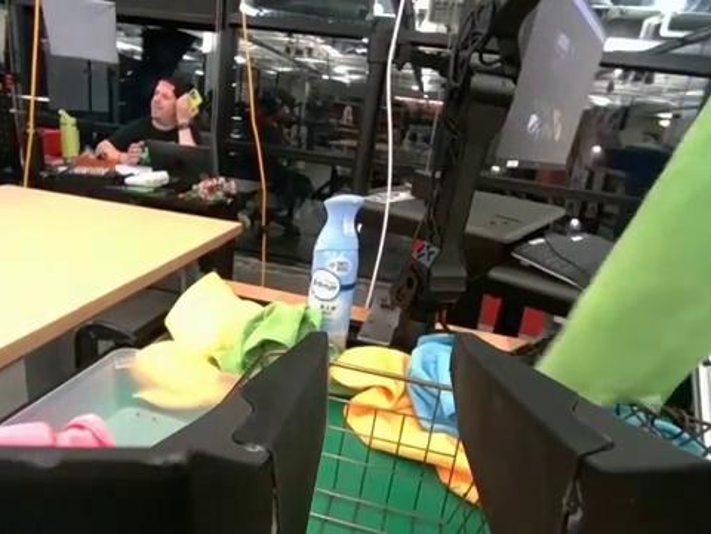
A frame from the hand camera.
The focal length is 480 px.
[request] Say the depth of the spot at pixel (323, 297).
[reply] ~61.4 centimetres.
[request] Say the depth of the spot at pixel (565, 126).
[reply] ~124.4 centimetres.
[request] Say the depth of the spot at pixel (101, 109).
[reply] ~330.6 centimetres.
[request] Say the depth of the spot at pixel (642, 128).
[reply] ~337.6 centimetres.
